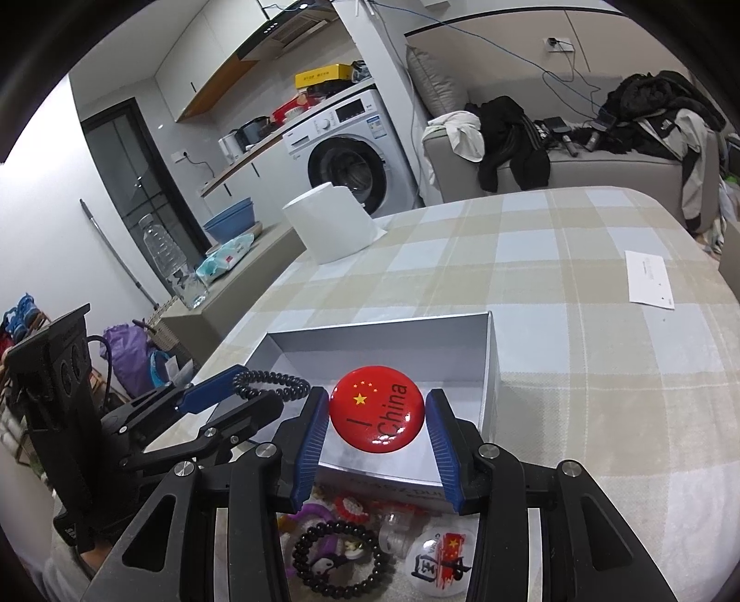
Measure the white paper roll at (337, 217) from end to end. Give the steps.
Real span ~ 11.7 cm
Edges: (302, 241), (359, 204)
Span in the image = sqrt((359 - 302)**2 + (241 - 204)**2) = 68 px
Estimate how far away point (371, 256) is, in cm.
42.6
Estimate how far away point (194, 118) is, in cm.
164.2
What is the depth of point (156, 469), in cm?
9.9
